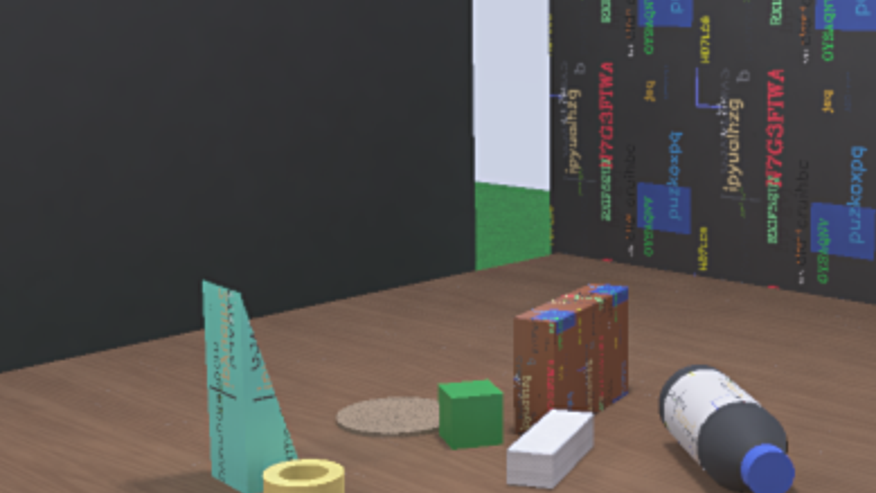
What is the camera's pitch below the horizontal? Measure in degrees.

11°

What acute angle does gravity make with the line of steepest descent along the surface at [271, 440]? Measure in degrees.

0°

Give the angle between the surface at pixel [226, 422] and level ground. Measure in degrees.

90°

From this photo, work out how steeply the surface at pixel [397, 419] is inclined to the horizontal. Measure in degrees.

0°

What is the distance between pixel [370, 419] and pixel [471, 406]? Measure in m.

0.10 meters

